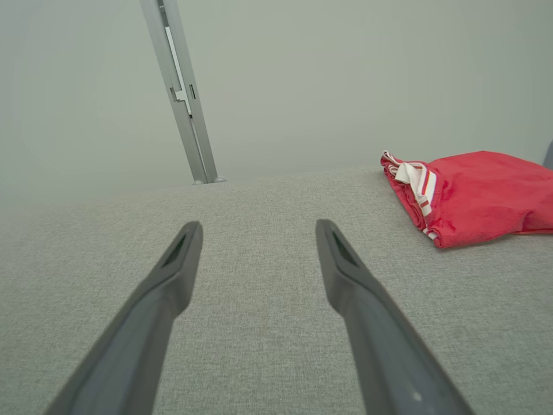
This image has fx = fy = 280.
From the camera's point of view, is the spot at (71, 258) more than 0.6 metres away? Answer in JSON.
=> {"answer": false}
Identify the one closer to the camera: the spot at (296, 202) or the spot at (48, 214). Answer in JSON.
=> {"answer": "spot at (296, 202)"}
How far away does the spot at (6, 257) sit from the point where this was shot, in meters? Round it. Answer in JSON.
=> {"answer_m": 0.34}
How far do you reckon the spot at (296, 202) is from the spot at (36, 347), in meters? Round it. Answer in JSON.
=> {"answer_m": 0.31}
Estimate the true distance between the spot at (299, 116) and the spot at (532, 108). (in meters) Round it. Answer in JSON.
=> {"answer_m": 0.58}
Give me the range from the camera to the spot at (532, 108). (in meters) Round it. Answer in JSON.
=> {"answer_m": 0.75}
